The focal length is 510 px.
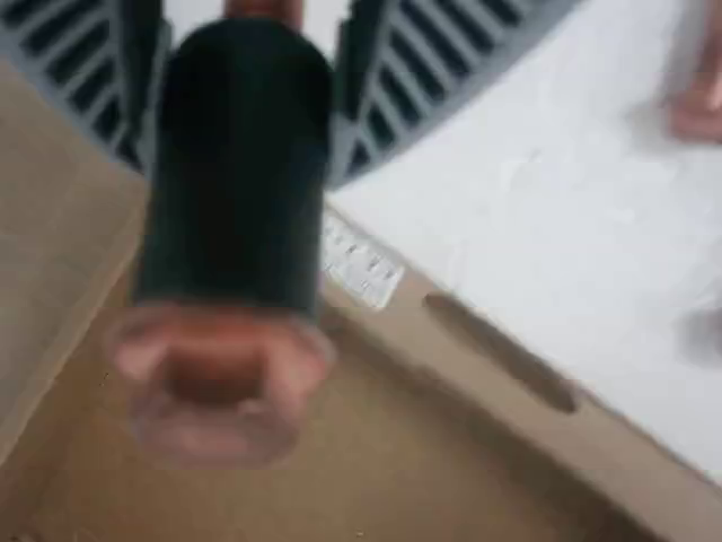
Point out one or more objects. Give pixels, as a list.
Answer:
- single black sleeve (230, 169)

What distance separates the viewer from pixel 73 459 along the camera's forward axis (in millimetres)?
243
